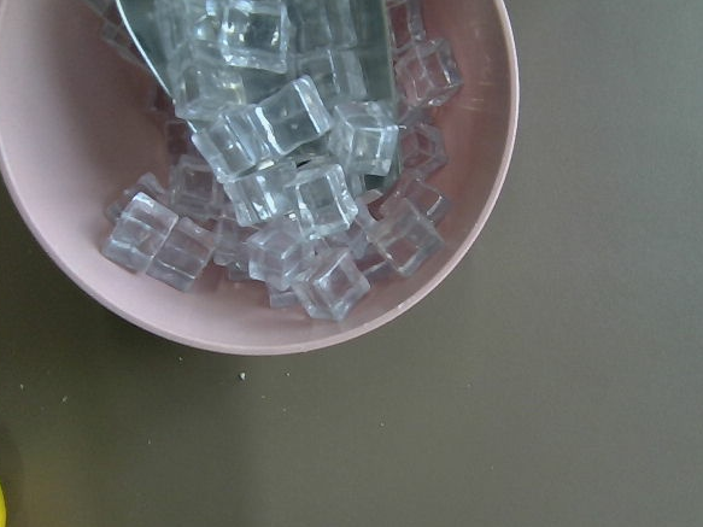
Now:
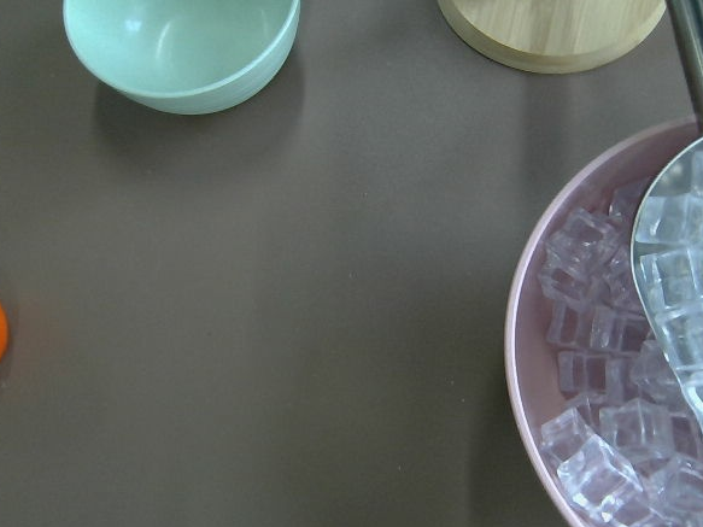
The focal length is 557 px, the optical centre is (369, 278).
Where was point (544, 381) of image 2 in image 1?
[144, 153]
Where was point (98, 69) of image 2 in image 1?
out of view
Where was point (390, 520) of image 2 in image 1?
[26, 301]
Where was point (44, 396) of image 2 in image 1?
out of view
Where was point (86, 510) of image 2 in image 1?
out of view
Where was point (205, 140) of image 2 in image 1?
out of view
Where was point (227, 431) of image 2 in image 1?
out of view
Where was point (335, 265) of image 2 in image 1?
out of view
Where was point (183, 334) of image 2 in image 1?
out of view
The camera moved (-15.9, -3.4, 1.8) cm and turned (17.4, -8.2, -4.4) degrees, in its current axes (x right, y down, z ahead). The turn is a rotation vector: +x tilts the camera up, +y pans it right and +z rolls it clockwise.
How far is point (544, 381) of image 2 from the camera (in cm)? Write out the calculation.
In image 1: (144, 153)
Lens distortion: small
With the camera's turn undone = (144, 153) rotated by (-17.4, 8.2, 4.4) degrees = (240, 313)
Parallax in x = 240 − 544 = -304 px
Pixels from centre = 240 − 369 = -129 px
Depth = (focal length × move right − pixels from centre × move ahead) / parallax = (557 × (-15.9) − (-129) × 1.8) / (-304) = (-8856.3 − (-232.2)) / (-304) = -8624.1 / (-304) = 28.4 cm
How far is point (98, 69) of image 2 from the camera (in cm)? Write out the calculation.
In image 1: out of view, so can't triangulate
Depth ≈ 30.7 cm
